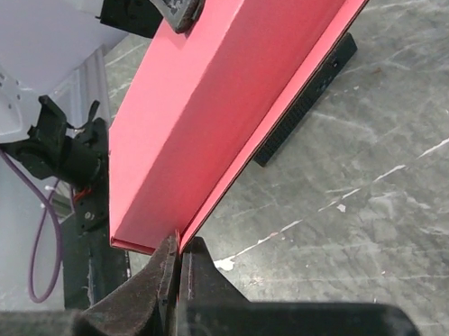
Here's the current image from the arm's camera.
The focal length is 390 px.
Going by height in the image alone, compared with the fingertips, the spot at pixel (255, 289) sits lower.
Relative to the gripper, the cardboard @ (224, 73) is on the right.
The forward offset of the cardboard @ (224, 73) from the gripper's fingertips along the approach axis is 0.6 inches.
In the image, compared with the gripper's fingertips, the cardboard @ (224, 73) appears higher.
